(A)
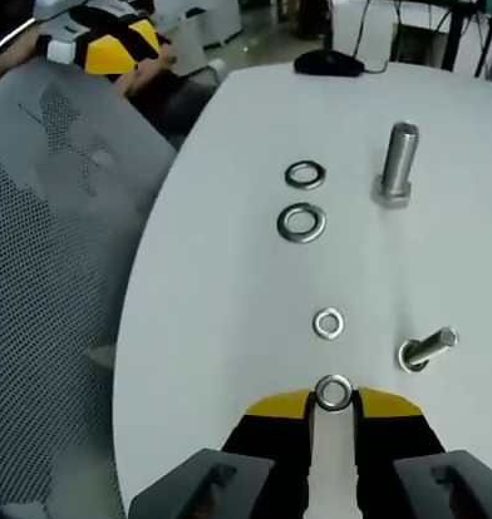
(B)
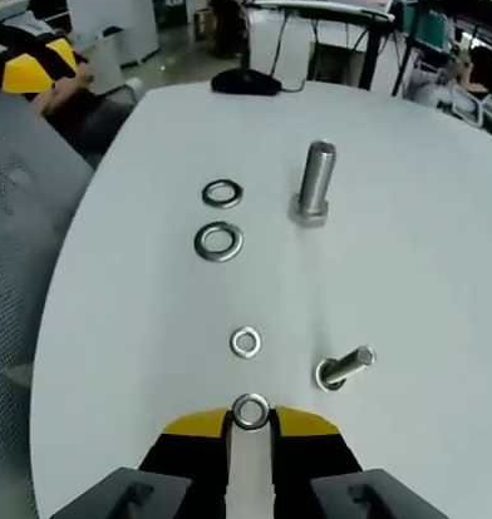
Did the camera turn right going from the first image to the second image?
yes
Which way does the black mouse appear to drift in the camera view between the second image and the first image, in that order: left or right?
right
